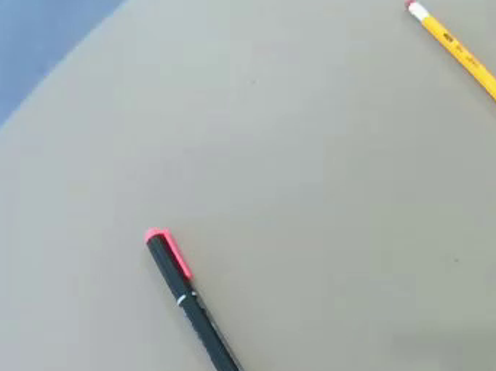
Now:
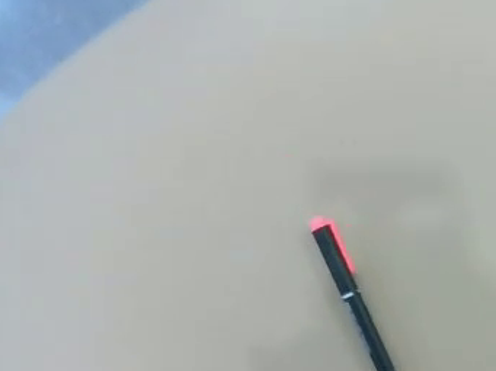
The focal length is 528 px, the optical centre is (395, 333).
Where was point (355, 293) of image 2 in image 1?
[189, 296]
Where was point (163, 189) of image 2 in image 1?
[39, 244]
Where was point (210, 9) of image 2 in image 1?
[73, 81]
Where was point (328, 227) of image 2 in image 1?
[160, 235]
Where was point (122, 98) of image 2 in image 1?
[12, 174]
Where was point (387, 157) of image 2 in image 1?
[214, 156]
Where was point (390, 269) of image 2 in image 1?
[226, 265]
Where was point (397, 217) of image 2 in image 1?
[228, 210]
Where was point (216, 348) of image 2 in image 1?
out of view
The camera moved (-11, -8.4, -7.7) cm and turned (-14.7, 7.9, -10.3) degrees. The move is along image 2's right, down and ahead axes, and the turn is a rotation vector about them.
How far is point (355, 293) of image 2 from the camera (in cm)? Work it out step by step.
Match in image 1: (189, 296)
Lens distortion: too large to triangulate
Depth: about 30.9 cm
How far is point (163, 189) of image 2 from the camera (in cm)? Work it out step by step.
Match in image 1: (39, 244)
Lens distortion: too large to triangulate
Depth: about 31.4 cm
